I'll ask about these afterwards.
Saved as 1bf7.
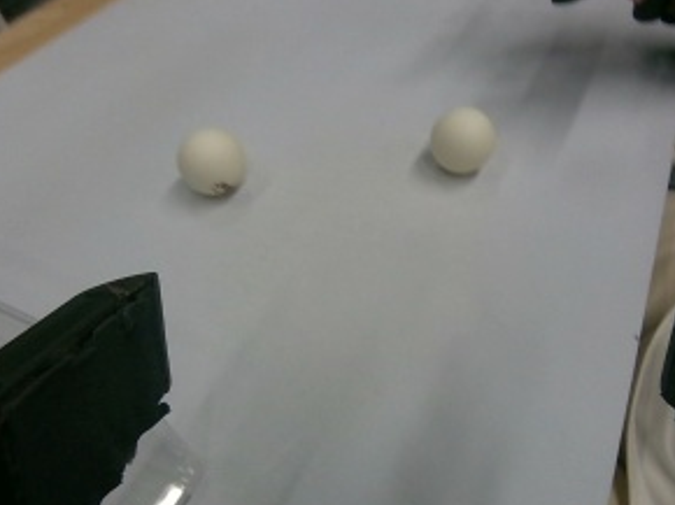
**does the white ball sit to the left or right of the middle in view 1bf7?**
right

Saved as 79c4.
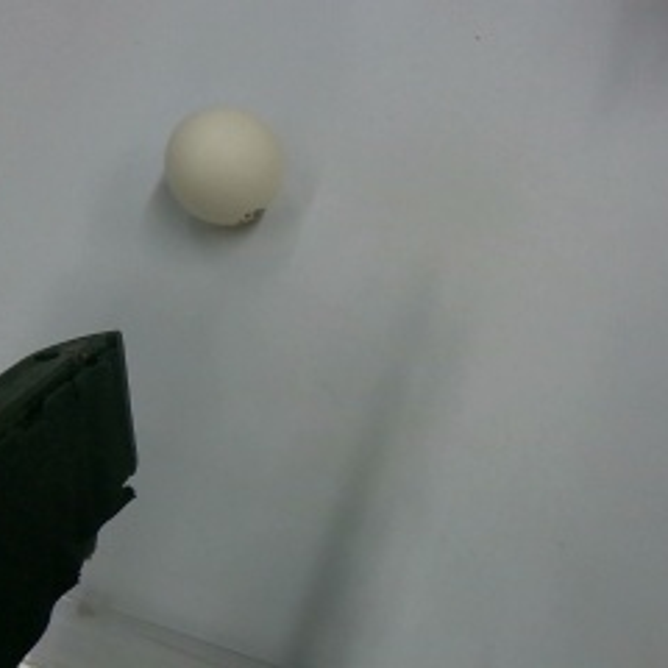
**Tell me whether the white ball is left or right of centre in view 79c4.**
left

